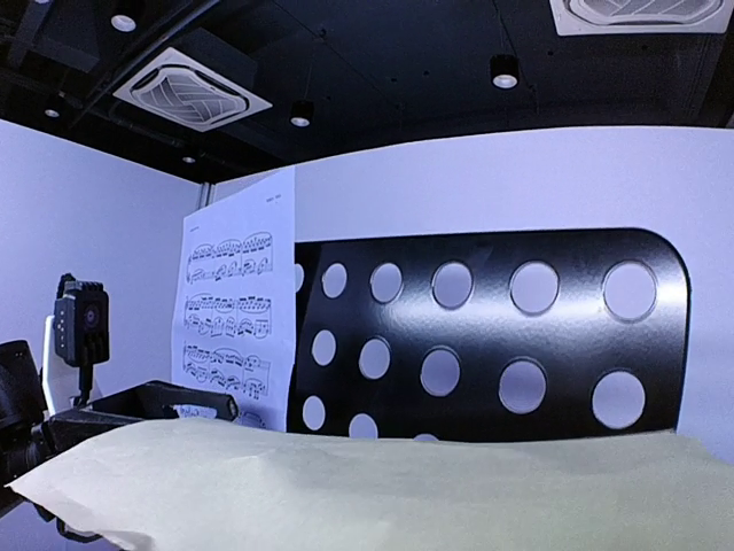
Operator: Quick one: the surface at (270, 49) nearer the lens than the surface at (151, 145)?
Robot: yes
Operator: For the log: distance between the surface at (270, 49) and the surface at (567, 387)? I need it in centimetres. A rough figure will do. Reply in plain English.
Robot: Between the surface at (270, 49) and the surface at (567, 387), the distance is 353 cm.
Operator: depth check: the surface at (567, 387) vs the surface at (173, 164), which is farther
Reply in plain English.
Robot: Checking the surface at (567, 387) against the surface at (173, 164), the farther from the camera turns out to be the surface at (173, 164).
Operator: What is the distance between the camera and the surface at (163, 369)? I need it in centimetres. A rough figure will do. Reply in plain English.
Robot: The range from the camera to the surface at (163, 369) is 86 cm.
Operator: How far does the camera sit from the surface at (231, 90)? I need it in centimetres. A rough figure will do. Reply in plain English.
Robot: The surface at (231, 90) sits 244 cm from the camera.
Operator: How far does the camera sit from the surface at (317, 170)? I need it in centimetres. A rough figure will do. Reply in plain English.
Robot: The camera depth at the surface at (317, 170) is 74 cm.
